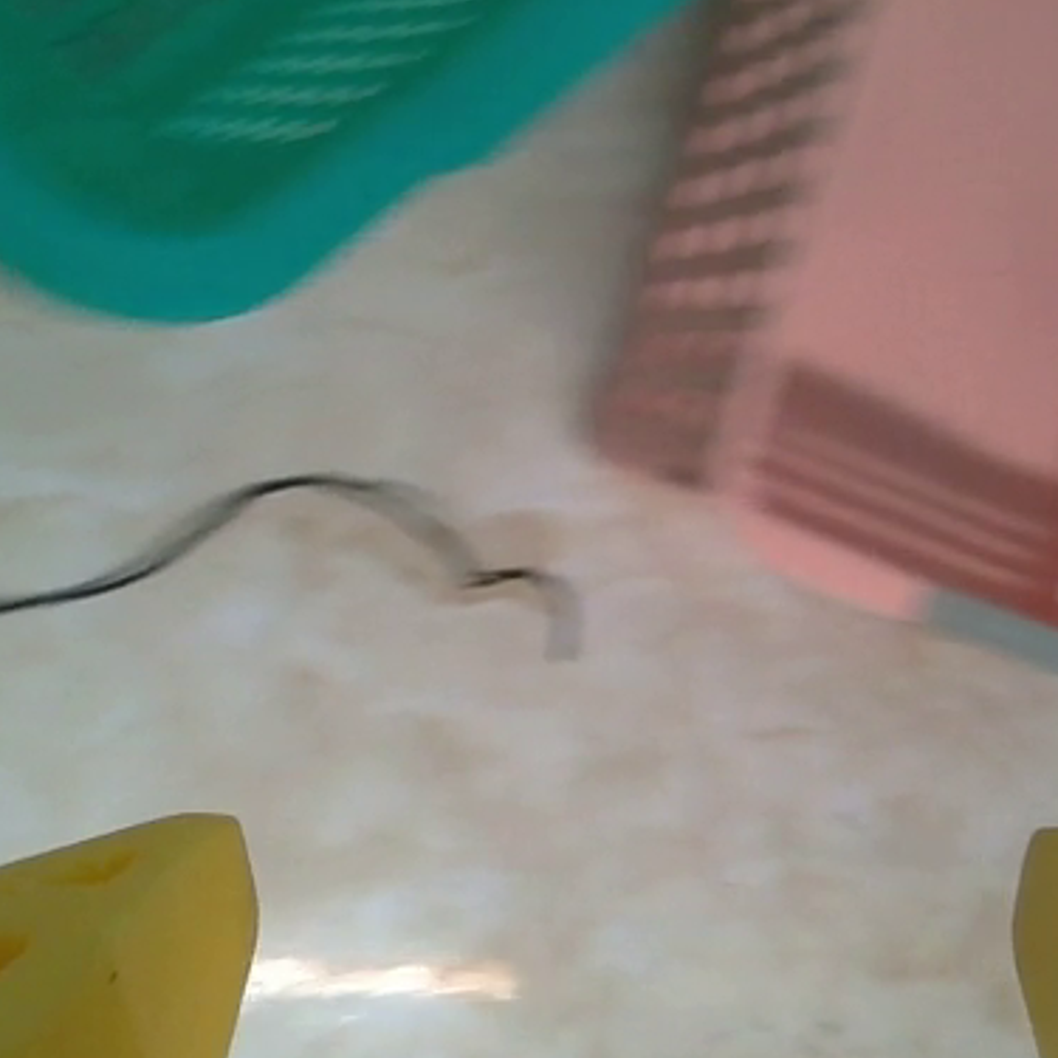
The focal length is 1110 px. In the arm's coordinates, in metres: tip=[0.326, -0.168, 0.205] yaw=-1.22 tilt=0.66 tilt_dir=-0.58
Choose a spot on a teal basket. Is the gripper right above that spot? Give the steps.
Teal basket: at (167, 32)
Spot straight below the gripper: (195, 560)
Gap right in the image ≈ -0.004 m
Gap up in the image ≈ 0.117 m
Image right, in the arm's axes = (cos(yaw), sin(yaw)) = (cos(-1.22), sin(-1.22)) = (0.344, -0.939)
Image up, in the arm's axes = (-sin(yaw), cos(yaw)) = (0.939, 0.344)
Move = gap right * image right + gap up * image up = -0.004 * (0.344, -0.939) + 0.117 * (0.939, 0.344) = (0.108, 0.044) m
Goal = tip + move = (0.326, -0.168) + (0.108, 0.044) = (0.434, -0.124) m
Length of the move = sqrt(0.108^2 + 0.044^2) = 0.117 m
Lined up (within 0.02 m)? 0.117 >= 0.02, so no
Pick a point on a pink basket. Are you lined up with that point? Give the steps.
Pink basket: at (1014, 252)
Spot straight below the gripper: (195, 560)
Gap right in the image ≈ 0.264 m
Gap up in the image ≈ 0.087 m
Image right, in the arm's axes = (cos(yaw), sin(yaw)) = (cos(-1.22), sin(-1.22)) = (0.344, -0.939)
Image up, in the arm's axes = (-sin(yaw), cos(yaw)) = (0.939, 0.344)
Move = gap right * image right + gap up * image up = 0.264 * (0.344, -0.939) + 0.087 * (0.939, 0.344) = (0.173, -0.218) m
Goal = tip + move = (0.326, -0.168) + (0.173, -0.218) = (0.499, -0.386) m
Length of the move = sqrt(0.173^2 + (-0.218)^2) = 0.278 m
Lined up (within 0.02 m)? 0.278 >= 0.02, so no
